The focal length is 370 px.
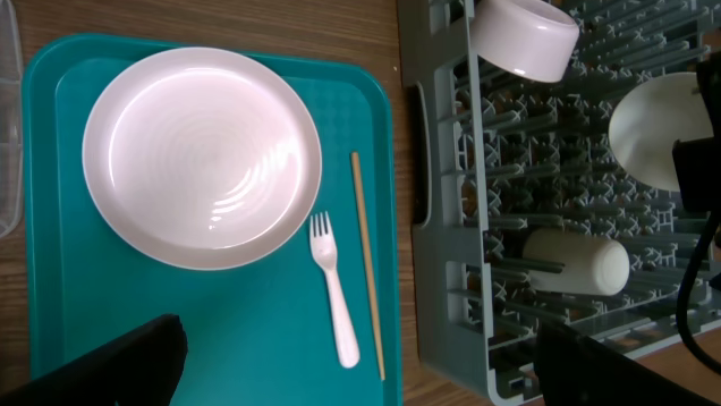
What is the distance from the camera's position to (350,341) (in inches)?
14.44

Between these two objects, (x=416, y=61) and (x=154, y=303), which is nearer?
(x=154, y=303)

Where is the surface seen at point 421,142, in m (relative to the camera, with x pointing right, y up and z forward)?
(0.068, 0.068, 0.416)

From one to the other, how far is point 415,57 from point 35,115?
1.089 feet

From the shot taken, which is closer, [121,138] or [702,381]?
[121,138]

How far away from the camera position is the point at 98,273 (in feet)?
0.951

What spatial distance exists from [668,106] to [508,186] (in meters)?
0.179

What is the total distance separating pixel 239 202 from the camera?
0.331 metres

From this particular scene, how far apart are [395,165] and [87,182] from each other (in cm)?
27.5

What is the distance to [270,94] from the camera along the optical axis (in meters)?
0.336

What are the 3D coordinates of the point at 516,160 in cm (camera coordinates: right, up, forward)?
(18.7, 5.1, 44.0)

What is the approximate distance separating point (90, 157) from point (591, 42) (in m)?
0.607

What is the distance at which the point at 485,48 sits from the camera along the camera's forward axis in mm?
347

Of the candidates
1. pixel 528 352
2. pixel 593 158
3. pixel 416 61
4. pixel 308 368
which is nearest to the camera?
pixel 308 368

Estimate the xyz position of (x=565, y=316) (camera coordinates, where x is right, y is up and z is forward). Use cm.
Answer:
(22.5, -12.5, 40.0)

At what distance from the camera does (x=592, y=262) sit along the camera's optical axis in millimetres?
362

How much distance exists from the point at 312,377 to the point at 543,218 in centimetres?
30.2

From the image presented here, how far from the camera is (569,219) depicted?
0.480m

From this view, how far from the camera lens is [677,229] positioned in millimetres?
576

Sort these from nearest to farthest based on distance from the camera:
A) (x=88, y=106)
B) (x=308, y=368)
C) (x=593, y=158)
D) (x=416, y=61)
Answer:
(x=88, y=106) < (x=308, y=368) < (x=416, y=61) < (x=593, y=158)

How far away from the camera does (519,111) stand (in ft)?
1.470

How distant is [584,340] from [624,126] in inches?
16.70

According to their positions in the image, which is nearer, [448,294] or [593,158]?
[448,294]
